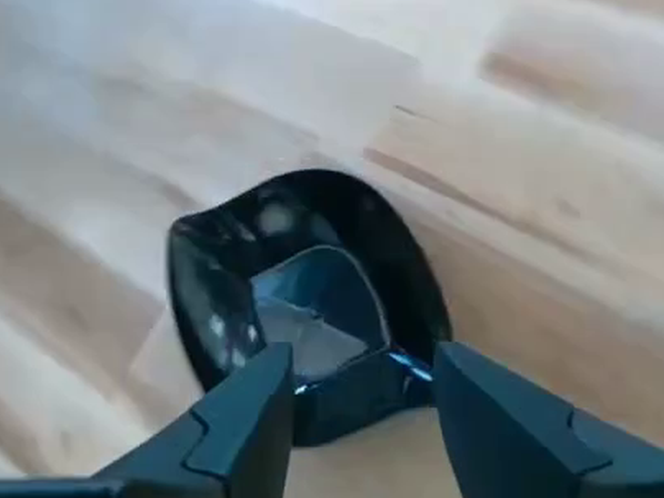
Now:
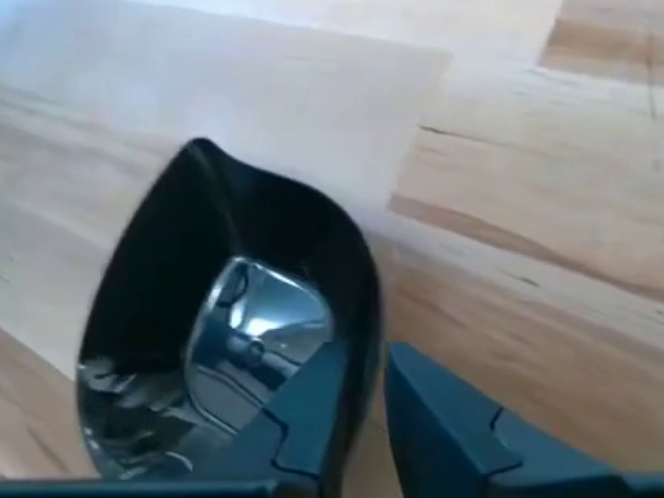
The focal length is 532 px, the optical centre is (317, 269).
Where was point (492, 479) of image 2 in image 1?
on the gripper
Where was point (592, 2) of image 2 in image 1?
[514, 43]
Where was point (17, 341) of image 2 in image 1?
[51, 229]
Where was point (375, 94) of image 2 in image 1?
[365, 79]
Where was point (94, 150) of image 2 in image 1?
[133, 86]
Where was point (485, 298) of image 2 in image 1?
[424, 223]
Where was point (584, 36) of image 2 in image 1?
[507, 64]
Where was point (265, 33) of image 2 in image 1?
[287, 20]
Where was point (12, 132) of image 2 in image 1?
[53, 60]
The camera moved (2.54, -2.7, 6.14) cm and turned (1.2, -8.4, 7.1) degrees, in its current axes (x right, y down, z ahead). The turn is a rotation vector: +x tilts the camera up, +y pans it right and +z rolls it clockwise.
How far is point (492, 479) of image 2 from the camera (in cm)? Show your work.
Match in image 1: it moves with the camera, so can't triangulate
Depth by eye: about 5.6 cm
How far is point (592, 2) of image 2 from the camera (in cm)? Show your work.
Match in image 1: (514, 43)
Lens distortion: small
Without the rotation = (514, 43) rotated by (-1.2, 8.4, -7.1) degrees = (574, 13)
Shift in x = 574 - 592 = -18 px
Pixels from centre = 574 - 317 = 257 px
Depth = (focal length * move right - pixels from centre * move ahead) / shift = (532 * 2.54 - 257 * 6.14) / (-18) = (1351.28 - 1577.98) / (-18) = -226.7 / (-18) = 12.6 cm
